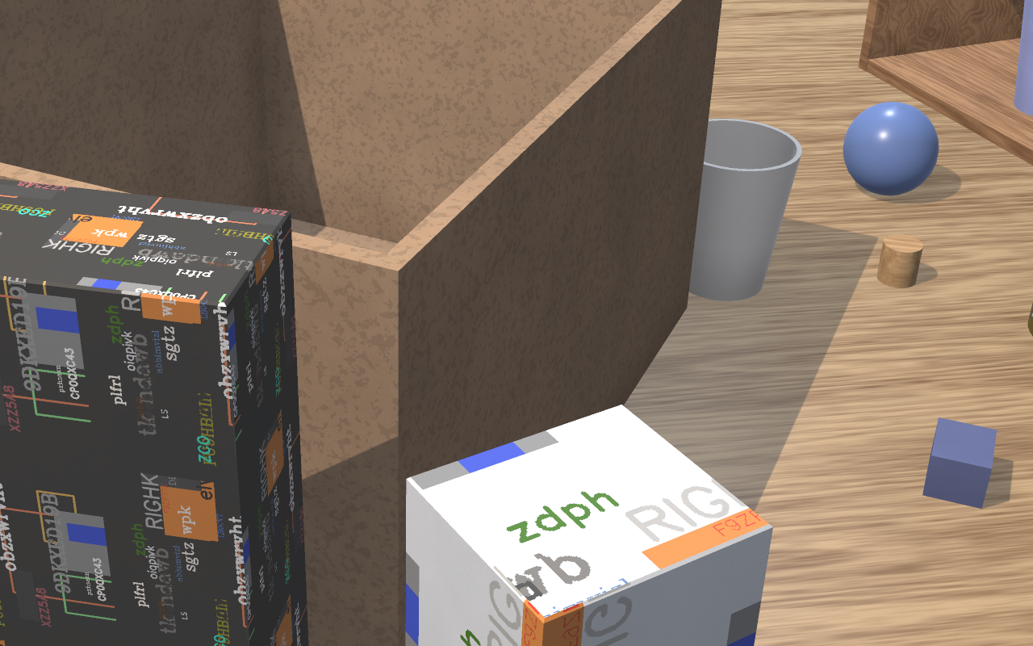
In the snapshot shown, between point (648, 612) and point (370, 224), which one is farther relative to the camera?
point (370, 224)

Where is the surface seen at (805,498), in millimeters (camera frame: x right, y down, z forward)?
(147, 89, 749)

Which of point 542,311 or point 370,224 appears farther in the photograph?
point 370,224

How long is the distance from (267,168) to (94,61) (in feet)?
0.686

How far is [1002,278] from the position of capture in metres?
0.963

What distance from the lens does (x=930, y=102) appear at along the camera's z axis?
121.7 centimetres

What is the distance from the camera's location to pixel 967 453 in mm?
746

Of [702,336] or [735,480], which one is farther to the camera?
[702,336]

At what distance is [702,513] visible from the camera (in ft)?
1.220

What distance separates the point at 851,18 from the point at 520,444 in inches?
43.71

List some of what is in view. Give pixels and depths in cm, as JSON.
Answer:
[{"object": "cylinder", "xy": [899, 261], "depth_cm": 93.7}, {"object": "block", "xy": [960, 463], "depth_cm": 73.9}]

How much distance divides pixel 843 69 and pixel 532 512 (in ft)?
3.278

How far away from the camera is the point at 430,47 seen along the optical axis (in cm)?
88.9

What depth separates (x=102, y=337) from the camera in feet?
1.333

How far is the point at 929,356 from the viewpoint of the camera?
0.875m

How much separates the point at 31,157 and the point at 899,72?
0.776 metres

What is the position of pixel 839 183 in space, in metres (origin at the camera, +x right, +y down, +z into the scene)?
(0.237, -0.102, 1.082)

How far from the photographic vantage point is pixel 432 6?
87.6 centimetres
